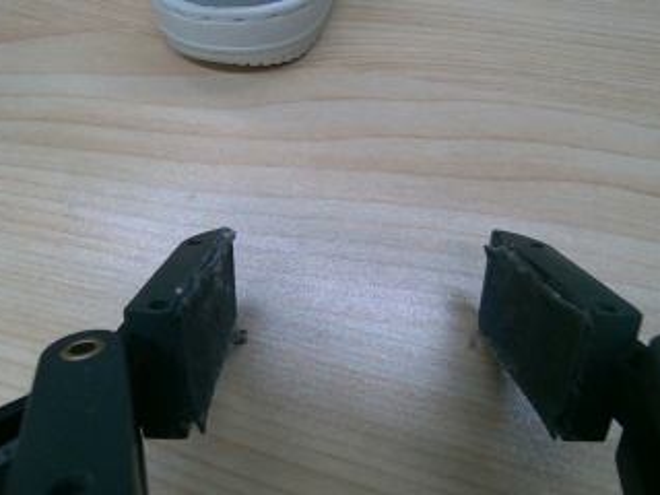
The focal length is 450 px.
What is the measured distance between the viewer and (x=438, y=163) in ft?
0.429

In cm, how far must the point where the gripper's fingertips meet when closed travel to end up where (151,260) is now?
5.3

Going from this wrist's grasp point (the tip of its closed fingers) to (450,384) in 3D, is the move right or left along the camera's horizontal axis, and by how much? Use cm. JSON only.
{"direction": "right", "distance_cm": 2.0}

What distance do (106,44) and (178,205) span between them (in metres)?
0.077

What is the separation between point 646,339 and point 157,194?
130 mm

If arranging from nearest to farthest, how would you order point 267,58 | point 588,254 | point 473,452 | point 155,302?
point 155,302
point 473,452
point 588,254
point 267,58

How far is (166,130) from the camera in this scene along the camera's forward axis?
13.5 centimetres

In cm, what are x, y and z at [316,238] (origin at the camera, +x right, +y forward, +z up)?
(-0.4, 11.8, 0.2)

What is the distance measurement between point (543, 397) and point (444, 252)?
50mm

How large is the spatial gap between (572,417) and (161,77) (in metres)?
0.146

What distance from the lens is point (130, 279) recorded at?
0.365 ft

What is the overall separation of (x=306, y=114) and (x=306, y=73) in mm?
19

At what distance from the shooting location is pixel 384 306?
0.358 feet

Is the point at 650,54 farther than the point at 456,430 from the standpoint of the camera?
Yes

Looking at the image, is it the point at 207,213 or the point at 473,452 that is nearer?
the point at 473,452

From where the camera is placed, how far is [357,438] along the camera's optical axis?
9.4 centimetres

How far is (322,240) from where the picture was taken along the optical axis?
0.118 meters

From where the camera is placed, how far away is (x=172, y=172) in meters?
0.128

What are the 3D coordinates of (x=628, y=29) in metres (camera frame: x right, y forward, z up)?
(0.108, 0.163, 0.079)

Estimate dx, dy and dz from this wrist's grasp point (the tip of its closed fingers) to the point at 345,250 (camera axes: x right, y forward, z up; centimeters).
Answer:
(-0.3, 0.4, 0.6)

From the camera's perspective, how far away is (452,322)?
0.107 m

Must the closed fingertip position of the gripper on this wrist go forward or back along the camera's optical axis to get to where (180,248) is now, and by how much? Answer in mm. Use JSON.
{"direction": "back", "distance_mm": 29}

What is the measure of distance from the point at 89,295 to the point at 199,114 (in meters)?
0.064

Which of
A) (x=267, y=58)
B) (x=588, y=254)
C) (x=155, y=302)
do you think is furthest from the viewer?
(x=267, y=58)

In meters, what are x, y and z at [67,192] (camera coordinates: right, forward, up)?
(-0.073, 0.123, 0.015)

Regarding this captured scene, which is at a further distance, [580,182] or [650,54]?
[650,54]

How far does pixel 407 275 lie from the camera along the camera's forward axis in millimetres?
113
